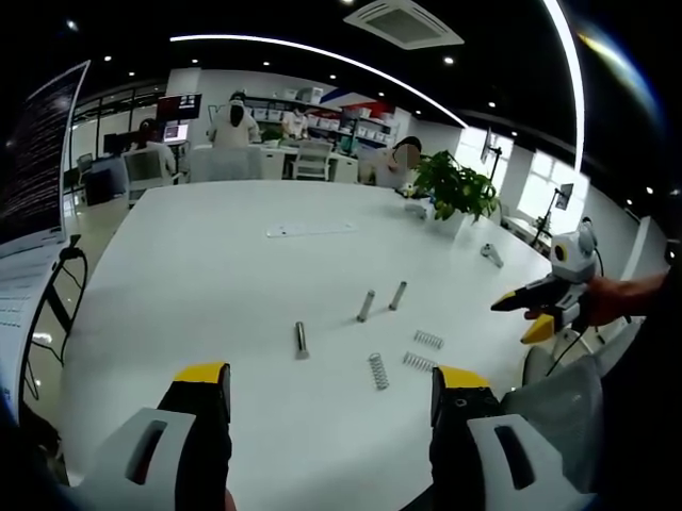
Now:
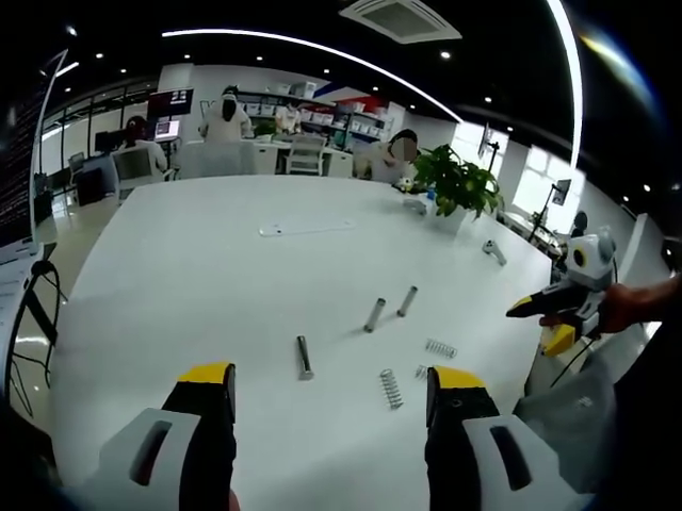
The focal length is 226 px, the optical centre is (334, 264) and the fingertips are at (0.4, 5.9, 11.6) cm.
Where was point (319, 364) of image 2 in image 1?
[314, 347]
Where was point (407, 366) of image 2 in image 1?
[395, 353]
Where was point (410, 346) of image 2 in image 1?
[399, 335]
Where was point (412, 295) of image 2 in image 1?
[402, 289]
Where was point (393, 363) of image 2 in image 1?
[382, 349]
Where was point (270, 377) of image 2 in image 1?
[269, 357]
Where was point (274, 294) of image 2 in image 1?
[276, 288]
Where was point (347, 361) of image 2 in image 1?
[340, 345]
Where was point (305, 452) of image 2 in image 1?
[296, 423]
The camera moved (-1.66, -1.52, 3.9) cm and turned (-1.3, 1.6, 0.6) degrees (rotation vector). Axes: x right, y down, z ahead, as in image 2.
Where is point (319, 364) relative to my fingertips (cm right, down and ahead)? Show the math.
In image 1: (314, 347)
Lens distortion: too large to triangulate
Depth ≈ 25.9 cm
Right of the camera ≈ -2.0 cm
Down from the camera ≈ 12.4 cm
Offset = (right, down, depth) - fingertips = (-2.0, 12.4, 25.9) - (0.4, 5.9, 11.6) = (-2.4, 6.5, 14.3) cm
Is that point where the fingertips would close? no
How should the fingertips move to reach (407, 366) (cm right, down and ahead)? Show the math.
In image 1: (395, 353)
Lens distortion: too large to triangulate
Depth ≈ 27.7 cm
Right of the camera ≈ 10.0 cm
Down from the camera ≈ 14.1 cm
Offset = (right, down, depth) - fingertips = (10.0, 14.1, 27.7) - (0.4, 5.9, 11.6) = (9.6, 8.2, 16.1) cm
Is that point where the fingertips would close? no
